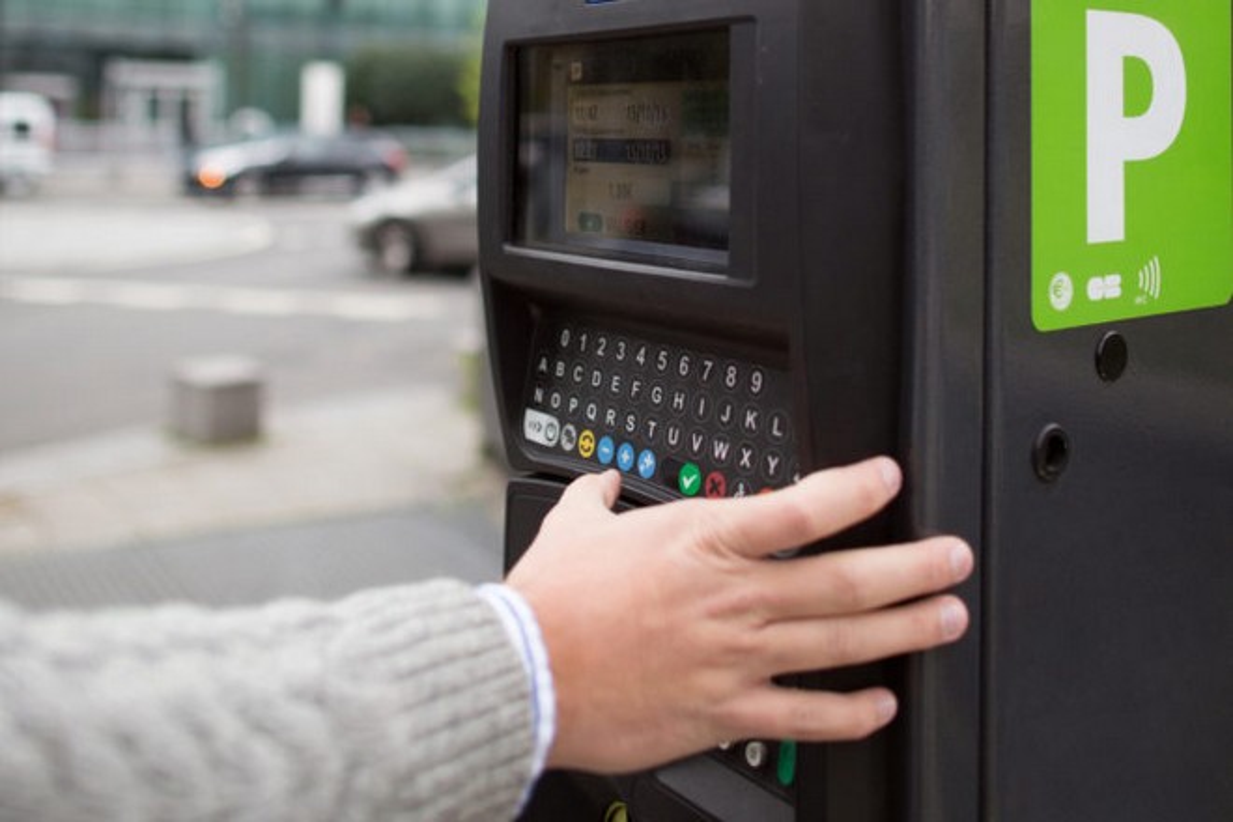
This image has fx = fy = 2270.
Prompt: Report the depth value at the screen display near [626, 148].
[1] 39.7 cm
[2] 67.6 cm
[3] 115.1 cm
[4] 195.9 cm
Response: [3] 115.1 cm

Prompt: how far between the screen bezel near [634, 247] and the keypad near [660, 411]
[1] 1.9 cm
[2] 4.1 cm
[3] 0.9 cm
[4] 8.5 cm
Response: [4] 8.5 cm

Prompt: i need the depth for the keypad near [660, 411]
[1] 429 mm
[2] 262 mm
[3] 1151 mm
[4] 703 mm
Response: [3] 1151 mm

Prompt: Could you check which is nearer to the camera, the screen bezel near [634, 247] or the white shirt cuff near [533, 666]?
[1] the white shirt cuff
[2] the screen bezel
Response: [1] the white shirt cuff

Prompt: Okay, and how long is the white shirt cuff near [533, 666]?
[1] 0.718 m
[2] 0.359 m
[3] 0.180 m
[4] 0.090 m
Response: [4] 0.090 m

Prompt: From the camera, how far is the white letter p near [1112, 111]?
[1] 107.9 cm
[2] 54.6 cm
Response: [1] 107.9 cm

